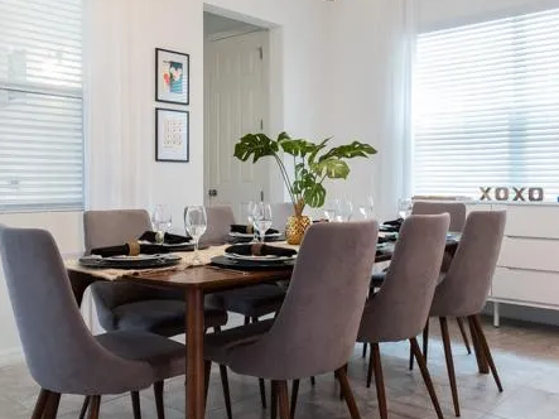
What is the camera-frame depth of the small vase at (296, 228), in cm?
267.2
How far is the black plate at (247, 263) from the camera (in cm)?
196.3
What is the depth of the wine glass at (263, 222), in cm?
254.3
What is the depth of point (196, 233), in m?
2.068
